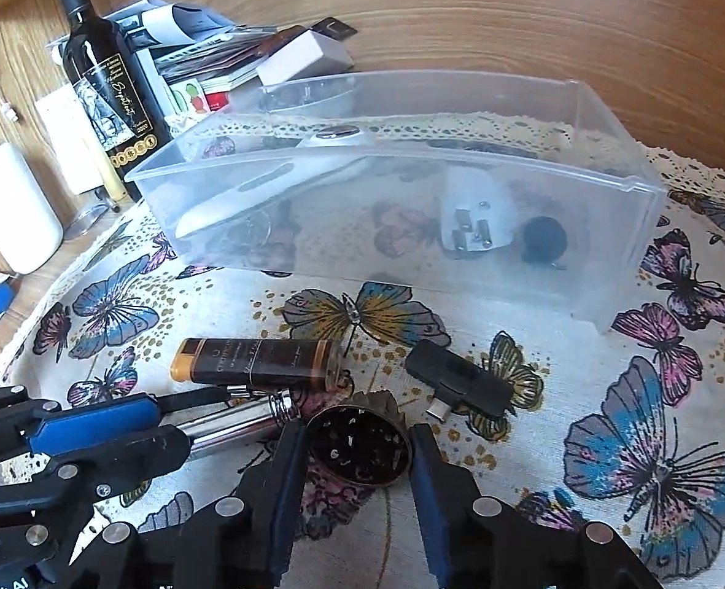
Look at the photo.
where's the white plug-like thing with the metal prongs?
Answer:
in the clear plastic box
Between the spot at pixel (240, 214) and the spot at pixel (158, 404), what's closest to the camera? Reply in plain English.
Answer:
the spot at pixel (158, 404)
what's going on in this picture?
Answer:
a black gripper is at a small round dark object on a table with a patterned cloth, with a clear plastic box and some clutter behind it.
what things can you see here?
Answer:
clear plastic box, dark bottle, lighter, usb stick, papers, patterned tablecloth, gripper
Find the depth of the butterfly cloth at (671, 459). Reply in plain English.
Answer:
98 mm, roughly.
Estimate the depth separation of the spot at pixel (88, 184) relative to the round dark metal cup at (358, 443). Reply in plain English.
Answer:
It's 287 mm deeper.
